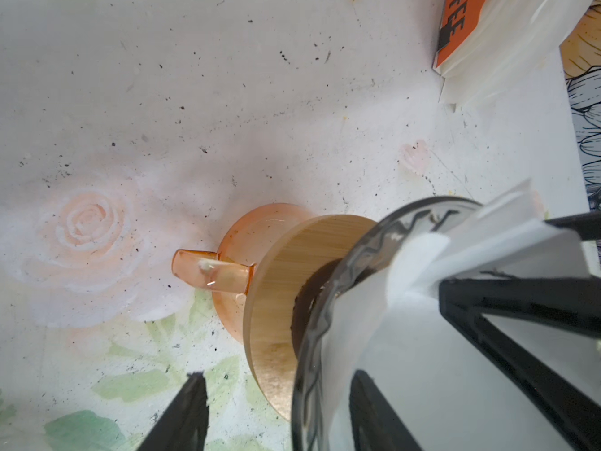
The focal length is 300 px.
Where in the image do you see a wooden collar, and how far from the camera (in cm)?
[280, 286], 13.8 cm

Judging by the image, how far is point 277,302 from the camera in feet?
0.45

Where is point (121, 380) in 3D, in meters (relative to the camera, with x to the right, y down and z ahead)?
(-0.119, 0.096, 0.196)

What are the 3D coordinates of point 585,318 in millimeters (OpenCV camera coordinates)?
(74, 23, 85)

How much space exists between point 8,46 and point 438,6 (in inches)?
14.41

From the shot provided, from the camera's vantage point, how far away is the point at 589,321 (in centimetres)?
8.4

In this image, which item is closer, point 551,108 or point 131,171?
point 131,171

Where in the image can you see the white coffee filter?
[442,332]

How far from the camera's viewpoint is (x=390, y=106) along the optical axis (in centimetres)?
29.2

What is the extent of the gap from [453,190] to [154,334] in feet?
1.01

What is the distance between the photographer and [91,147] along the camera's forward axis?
185 mm

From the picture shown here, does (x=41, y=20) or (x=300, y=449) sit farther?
(x=41, y=20)

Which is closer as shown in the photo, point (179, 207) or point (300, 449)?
point (300, 449)

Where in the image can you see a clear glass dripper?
(311, 400)

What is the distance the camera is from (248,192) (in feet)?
0.76

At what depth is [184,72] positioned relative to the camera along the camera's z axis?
0.21 meters

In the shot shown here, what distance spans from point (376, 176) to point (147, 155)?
19.4cm

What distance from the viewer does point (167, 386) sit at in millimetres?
208

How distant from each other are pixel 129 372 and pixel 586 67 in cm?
65.9

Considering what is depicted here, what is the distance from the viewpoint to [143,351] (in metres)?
0.20
